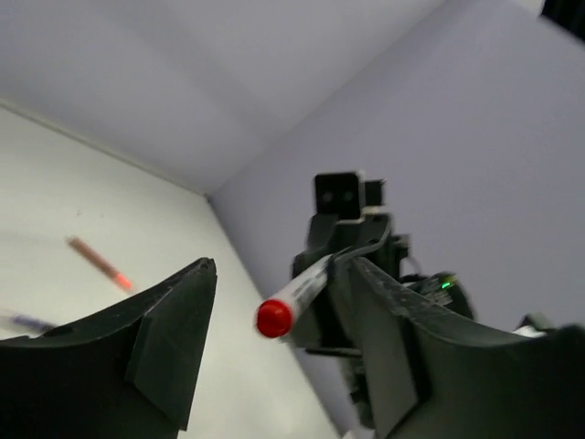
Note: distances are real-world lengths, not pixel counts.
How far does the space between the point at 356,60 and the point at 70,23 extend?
2.192 ft

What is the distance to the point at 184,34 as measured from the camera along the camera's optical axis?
663 millimetres

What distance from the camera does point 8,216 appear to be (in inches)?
16.66

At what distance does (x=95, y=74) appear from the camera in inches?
25.11

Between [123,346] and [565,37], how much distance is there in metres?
1.083

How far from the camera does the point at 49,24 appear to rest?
54.2 cm

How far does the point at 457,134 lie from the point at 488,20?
0.309 metres

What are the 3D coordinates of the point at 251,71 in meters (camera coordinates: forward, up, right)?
(0.811, 0.348, -0.098)

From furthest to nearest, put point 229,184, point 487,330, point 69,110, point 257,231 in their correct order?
point 229,184, point 257,231, point 69,110, point 487,330

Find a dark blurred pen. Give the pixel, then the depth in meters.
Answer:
(25, 322), 0.357 meters

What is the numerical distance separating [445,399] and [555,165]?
2.952 ft

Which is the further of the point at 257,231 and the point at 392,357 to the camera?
the point at 257,231

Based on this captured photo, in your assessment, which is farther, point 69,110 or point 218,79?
point 218,79

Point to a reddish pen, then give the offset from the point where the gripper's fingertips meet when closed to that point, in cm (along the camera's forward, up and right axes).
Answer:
[97, 261], offset (34.7, -3.4, -27.0)

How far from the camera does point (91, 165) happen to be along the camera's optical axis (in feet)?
2.116

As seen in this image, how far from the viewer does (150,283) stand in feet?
1.858

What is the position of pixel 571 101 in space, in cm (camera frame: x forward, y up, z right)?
(77.7, 27.0, 60.8)

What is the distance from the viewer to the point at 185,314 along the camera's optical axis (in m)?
0.112

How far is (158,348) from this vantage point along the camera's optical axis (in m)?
0.091
